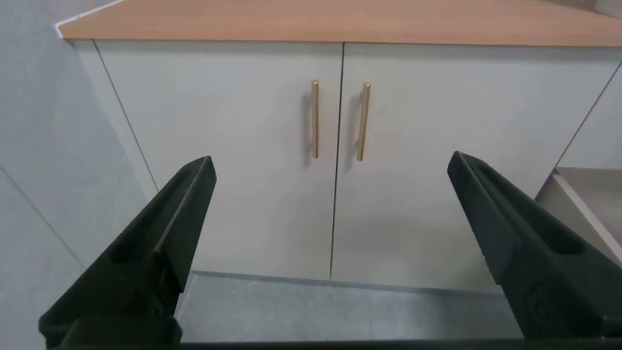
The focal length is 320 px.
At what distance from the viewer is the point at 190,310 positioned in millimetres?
927

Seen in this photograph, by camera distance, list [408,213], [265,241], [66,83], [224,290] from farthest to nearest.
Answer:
[224,290] > [265,241] > [408,213] > [66,83]

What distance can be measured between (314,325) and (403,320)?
260mm

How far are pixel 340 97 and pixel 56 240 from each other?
524 millimetres

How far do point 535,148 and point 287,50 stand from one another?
0.476 m

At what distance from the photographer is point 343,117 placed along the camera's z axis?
1.799 feet

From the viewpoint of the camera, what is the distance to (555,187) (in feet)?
1.902

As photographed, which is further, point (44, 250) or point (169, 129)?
point (169, 129)

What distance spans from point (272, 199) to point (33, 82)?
44.9 centimetres

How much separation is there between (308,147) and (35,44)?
0.452 m

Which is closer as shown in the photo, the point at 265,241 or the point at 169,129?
the point at 169,129

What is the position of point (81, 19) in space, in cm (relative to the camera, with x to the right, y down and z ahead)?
(-38.2, -27.2, 51.2)

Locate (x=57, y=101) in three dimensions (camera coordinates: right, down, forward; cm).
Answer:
(-40.4, -12.9, 49.3)

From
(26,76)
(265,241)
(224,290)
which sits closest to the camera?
(26,76)

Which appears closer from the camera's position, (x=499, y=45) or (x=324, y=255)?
(x=499, y=45)

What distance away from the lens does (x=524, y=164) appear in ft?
1.923

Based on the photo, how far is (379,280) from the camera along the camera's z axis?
86.6cm

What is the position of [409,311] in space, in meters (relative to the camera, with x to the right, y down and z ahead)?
(0.298, 0.384, 0.919)

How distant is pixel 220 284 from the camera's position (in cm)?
99.1

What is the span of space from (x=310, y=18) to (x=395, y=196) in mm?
381

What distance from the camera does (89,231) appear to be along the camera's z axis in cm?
56.9

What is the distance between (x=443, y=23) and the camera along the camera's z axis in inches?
18.85

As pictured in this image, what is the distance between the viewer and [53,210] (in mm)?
497
